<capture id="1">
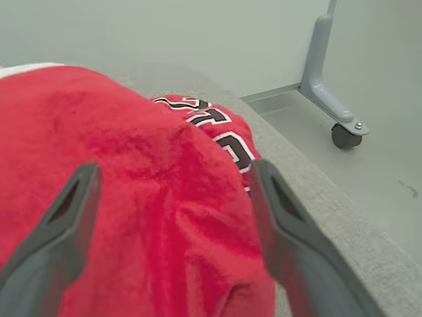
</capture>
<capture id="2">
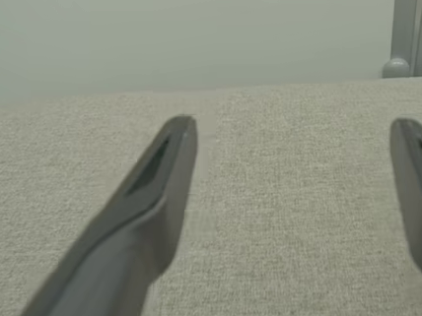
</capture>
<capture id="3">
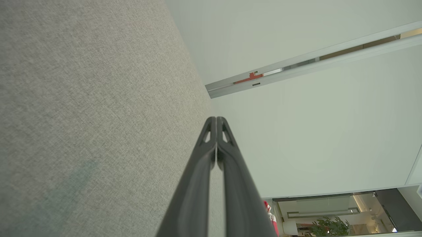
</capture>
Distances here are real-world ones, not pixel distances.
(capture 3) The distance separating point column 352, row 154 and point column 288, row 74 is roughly 60.6 cm.
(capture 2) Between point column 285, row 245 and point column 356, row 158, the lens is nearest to point column 285, row 245.
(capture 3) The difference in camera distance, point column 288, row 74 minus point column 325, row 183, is -32.7 cm.
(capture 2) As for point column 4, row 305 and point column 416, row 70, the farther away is point column 416, row 70.
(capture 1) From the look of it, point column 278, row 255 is 8.9 cm from the camera.
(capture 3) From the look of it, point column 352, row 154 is 84.2 cm from the camera.
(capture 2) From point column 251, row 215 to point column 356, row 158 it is 7.8 cm.
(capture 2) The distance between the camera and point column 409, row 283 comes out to 21.2 cm.
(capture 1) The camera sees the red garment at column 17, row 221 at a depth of 12.6 cm.
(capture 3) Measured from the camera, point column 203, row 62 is 71.5 cm away.
